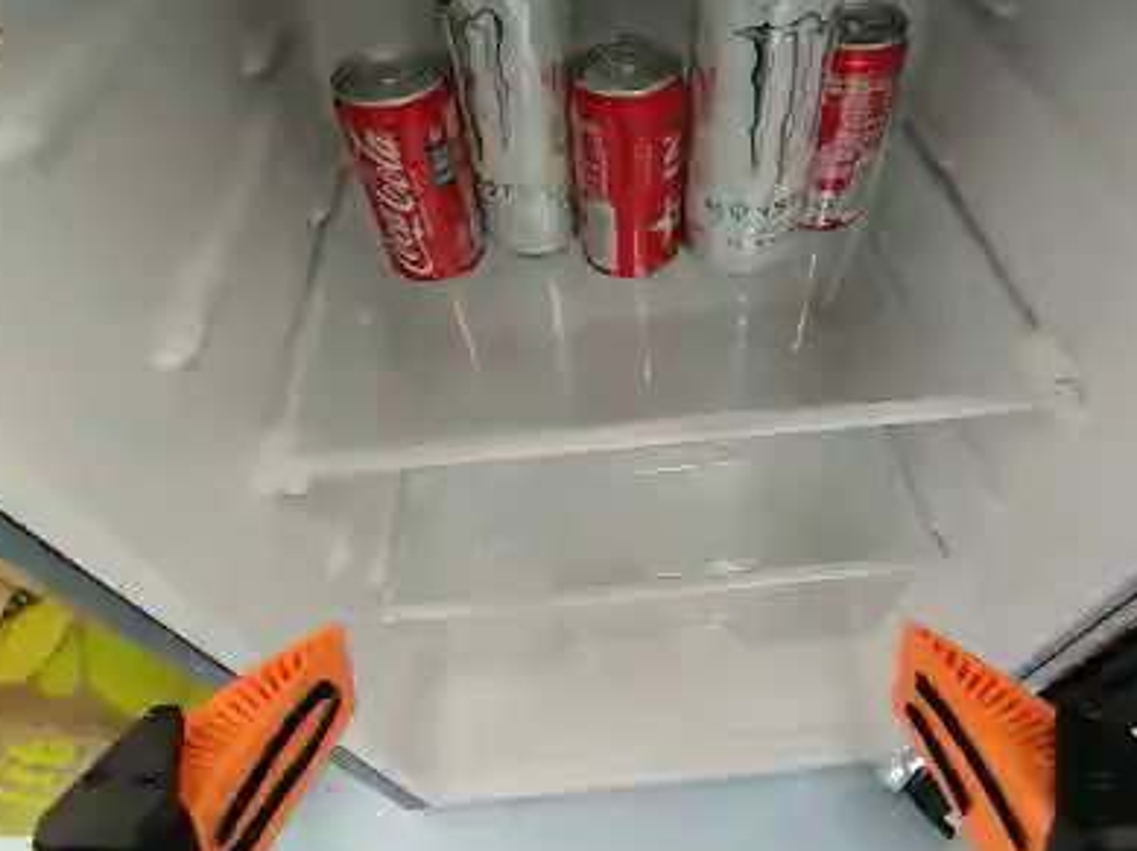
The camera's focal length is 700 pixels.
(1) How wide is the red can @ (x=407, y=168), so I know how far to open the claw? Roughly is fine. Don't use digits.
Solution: Five centimetres
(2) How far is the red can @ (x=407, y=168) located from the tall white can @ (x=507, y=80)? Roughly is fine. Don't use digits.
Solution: Six centimetres
